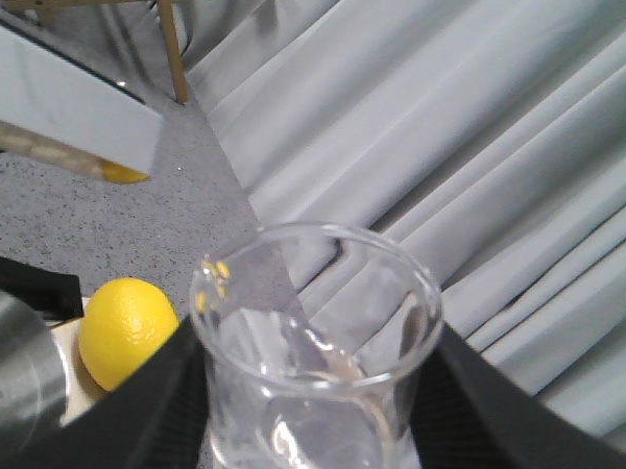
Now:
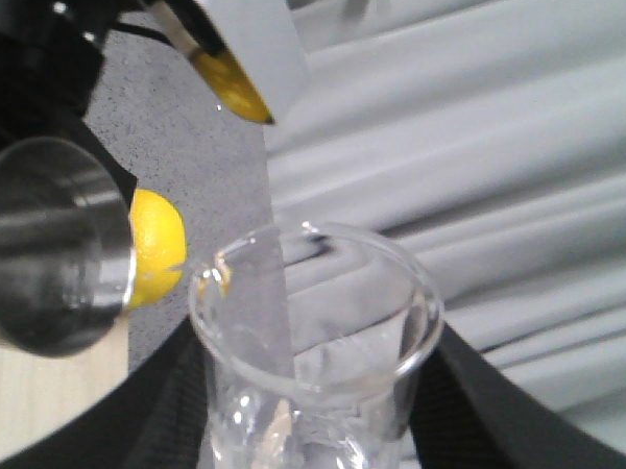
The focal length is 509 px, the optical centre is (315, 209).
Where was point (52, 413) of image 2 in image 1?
out of view
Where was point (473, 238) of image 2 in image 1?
[461, 192]
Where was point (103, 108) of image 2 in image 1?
[61, 217]
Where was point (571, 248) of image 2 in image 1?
[557, 165]
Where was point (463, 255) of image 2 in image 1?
[459, 213]
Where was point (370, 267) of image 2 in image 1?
moved
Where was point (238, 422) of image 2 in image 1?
moved
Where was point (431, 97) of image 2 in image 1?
[373, 76]
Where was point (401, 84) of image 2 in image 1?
[340, 76]
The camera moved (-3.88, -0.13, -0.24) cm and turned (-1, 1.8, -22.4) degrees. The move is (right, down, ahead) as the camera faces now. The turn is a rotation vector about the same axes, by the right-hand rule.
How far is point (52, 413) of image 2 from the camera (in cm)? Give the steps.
In image 1: out of view, so can't triangulate
Estimated depth ≈ 29.9 cm
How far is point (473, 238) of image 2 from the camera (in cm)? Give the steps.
In image 1: (461, 192)
Lens distortion: small
Without the rotation = (461, 192) rotated by (1, -1.8, 22.4) degrees = (441, 237)
Shift in x = 441 − 473 = -32 px
Pixels from centre = 441 − 315 = 126 px
Depth = (focal length × move right − pixels from centre × move ahead) / shift = (509 × (-3.88) − 126 × (-0.24)) / (-32) = (-1974.92 − (-30.24)) / (-32) = -1944.68 / (-32) = 60.8 cm
